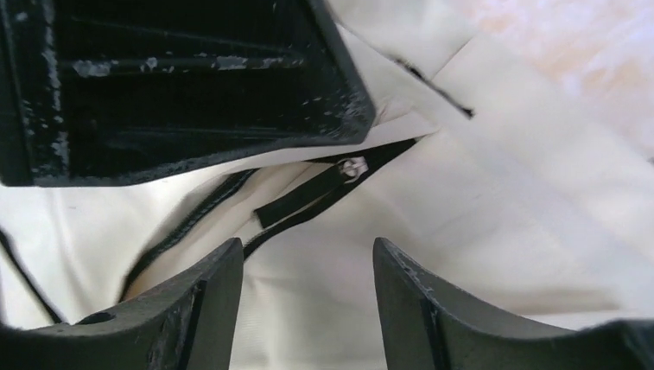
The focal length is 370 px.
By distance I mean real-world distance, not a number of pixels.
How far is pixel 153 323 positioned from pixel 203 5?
0.060 m

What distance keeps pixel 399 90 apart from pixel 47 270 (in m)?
0.236

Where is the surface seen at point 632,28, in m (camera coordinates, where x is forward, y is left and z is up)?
(0.268, -0.215, 0.109)

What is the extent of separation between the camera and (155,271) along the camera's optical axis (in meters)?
0.216

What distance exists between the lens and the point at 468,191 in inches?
7.56

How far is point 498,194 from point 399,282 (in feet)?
0.375

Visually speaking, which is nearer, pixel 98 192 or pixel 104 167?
pixel 104 167

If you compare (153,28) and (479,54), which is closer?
(153,28)

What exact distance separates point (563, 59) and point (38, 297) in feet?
1.242

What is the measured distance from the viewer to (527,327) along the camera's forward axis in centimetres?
6.8

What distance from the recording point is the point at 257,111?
0.291ft

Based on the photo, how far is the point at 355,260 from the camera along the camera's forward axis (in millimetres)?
170

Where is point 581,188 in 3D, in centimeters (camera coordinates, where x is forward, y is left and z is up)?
(20.6, -14.0, -0.2)

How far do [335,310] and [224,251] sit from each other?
63 millimetres

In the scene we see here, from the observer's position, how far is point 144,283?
21.4 centimetres

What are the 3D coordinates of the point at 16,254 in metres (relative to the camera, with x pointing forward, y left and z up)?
(0.218, 0.188, -0.042)

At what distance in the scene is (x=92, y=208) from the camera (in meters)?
0.229

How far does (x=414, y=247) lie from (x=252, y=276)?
77mm

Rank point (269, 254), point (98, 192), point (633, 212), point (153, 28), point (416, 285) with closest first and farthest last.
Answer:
1. point (153, 28)
2. point (416, 285)
3. point (269, 254)
4. point (633, 212)
5. point (98, 192)

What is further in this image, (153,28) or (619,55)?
(619,55)

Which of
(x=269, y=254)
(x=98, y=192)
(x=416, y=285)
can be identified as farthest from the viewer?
(x=98, y=192)

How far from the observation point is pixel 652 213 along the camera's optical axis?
0.203 meters

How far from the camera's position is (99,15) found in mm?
61
